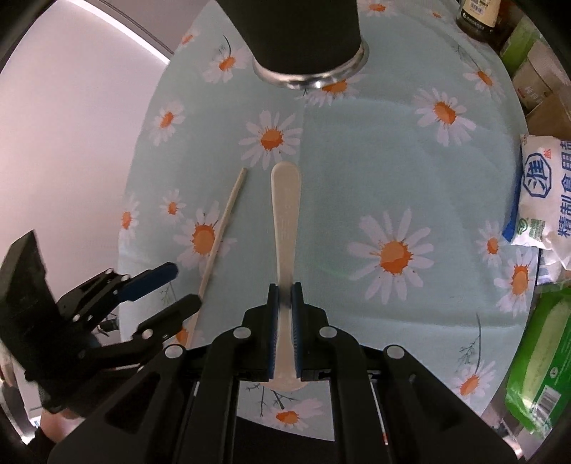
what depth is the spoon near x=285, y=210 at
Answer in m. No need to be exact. 0.12 m
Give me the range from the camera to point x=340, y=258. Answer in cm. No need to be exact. 15 cm
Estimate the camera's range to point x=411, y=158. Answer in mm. 136 mm
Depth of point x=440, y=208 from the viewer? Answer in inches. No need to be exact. 5 in
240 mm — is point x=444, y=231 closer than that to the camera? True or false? true
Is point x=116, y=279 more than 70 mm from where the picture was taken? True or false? true
